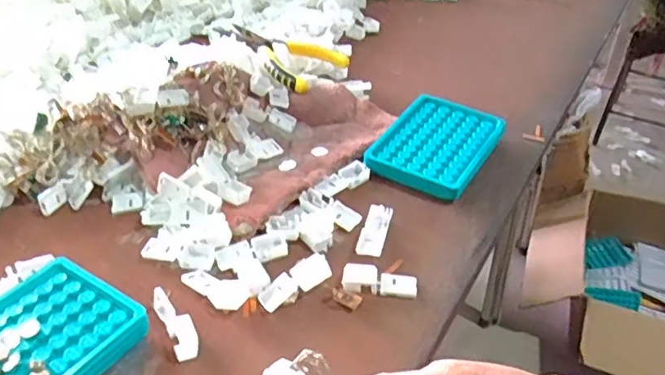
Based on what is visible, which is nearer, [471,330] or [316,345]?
[316,345]

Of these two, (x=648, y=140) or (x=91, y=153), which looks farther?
(x=648, y=140)

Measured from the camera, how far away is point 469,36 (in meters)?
0.88

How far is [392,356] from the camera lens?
381 mm

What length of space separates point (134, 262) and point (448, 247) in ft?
0.84

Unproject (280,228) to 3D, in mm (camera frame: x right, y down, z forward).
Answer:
(-44, 34, 475)

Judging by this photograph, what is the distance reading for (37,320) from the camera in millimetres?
378

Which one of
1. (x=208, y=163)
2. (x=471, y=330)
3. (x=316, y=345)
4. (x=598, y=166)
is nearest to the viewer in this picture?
(x=316, y=345)

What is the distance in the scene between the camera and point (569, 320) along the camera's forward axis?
1204 mm

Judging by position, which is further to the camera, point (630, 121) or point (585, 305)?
point (630, 121)

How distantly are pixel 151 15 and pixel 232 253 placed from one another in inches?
20.33

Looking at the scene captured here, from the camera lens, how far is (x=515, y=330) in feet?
4.17

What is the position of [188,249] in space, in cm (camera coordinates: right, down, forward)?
(-11.5, 4.9, 45.2)

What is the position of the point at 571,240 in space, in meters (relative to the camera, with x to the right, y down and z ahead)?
(0.556, 0.124, 1.315)

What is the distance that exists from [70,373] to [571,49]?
2.472ft

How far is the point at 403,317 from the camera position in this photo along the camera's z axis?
40.5 cm

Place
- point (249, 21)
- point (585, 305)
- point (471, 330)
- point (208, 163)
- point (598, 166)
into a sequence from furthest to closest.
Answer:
point (598, 166) → point (471, 330) → point (585, 305) → point (249, 21) → point (208, 163)

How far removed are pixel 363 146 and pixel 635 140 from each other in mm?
1619

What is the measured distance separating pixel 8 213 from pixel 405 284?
35.1 centimetres

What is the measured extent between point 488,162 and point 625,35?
1492 millimetres

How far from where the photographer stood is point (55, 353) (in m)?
0.36

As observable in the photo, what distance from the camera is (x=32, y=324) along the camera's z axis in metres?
0.38

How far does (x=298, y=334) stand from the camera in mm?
391
